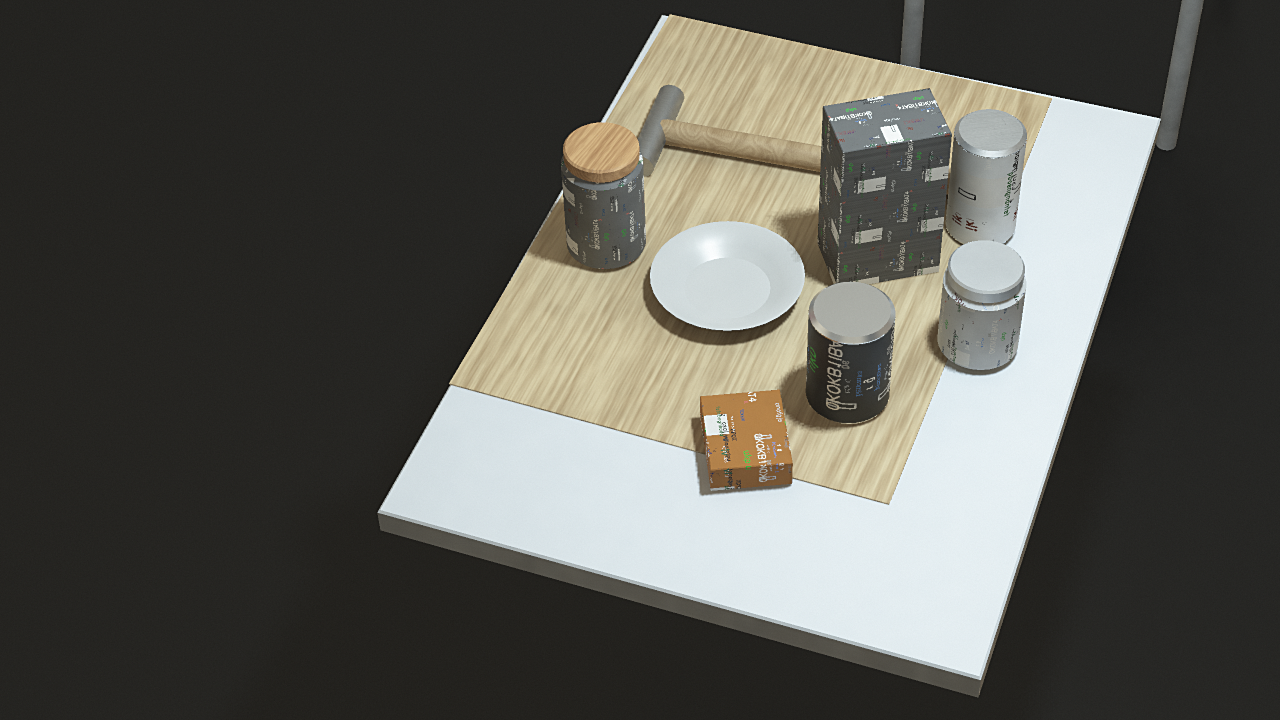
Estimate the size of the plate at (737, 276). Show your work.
Actual size ≈ 14.2 cm
Endpoints: (650, 276), (804, 276)
Apparent size = 804 − 650 = 154 px
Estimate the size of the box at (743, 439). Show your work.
Actual size ≈ 7.1 cm
Endpoints: (704, 443), (787, 436)
Apparent size = √((787 − 704)² + (443 − 436)²) = 83 px
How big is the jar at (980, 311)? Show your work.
Actual size ≈ 11.4 cm
Endpoints: (973, 368), (990, 241)
Apparent size = √((990 − 973)² + (368 − 241)²) = 128 px
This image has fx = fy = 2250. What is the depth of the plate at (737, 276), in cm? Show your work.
Depth = focal length × actual size / apparent size = 2250 × 14.2 / 154 = 207.5 cm
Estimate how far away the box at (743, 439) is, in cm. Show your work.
Depth = focal length × actual size / apparent size = 2250 × 7.1 / 83 = 192.5 cm
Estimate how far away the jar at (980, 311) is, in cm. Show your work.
Depth = focal length × actual size / apparent size = 2250 × 11.4 / 128 = 200.4 cm
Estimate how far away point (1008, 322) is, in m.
1.973
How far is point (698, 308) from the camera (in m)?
2.075
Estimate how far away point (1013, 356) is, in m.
2.019
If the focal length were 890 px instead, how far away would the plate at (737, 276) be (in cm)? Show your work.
Depth = focal length × actual size / apparent size = 890 × 14.2 / 154 = 82.1 cm
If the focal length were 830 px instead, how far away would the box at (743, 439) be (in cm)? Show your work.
Depth = focal length × actual size / apparent size = 830 × 7.1 / 83 = 71.0 cm
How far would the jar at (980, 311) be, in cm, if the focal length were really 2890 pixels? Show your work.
Depth = focal length × actual size / apparent size = 2890 × 11.4 / 128 = 257.4 cm
